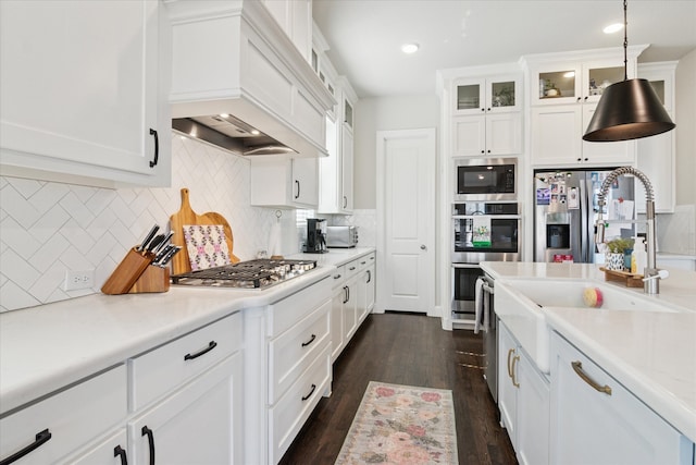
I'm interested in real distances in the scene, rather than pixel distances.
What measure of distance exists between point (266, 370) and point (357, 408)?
1034 millimetres

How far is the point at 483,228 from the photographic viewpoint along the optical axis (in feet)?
12.8

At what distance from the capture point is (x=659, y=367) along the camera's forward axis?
2.21 ft

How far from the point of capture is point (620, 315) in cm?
105

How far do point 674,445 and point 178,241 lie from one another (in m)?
1.95

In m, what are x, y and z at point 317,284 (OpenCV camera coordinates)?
(-0.18, 0.31, 2.06)

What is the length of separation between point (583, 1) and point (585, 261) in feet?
7.54

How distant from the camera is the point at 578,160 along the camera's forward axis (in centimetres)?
358

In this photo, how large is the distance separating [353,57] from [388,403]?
3264 millimetres

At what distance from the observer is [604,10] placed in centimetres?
285

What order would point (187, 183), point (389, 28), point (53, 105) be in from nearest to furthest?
point (53, 105), point (187, 183), point (389, 28)

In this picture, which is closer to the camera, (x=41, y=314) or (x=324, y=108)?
(x=41, y=314)

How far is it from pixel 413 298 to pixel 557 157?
7.79 ft

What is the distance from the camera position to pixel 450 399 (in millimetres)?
2389

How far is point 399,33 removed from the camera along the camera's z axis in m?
3.19

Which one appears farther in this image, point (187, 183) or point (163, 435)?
point (187, 183)

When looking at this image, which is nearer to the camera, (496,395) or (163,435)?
(163,435)

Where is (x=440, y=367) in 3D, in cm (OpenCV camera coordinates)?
(79, 114, 294)

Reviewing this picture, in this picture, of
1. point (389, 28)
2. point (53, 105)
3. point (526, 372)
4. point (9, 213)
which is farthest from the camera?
point (389, 28)

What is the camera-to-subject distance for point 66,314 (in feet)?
3.68

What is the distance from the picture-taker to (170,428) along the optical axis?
3.34 feet

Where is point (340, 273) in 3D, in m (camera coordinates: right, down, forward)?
(-0.06, 0.34, 2.86)

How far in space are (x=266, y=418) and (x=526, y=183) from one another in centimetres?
342
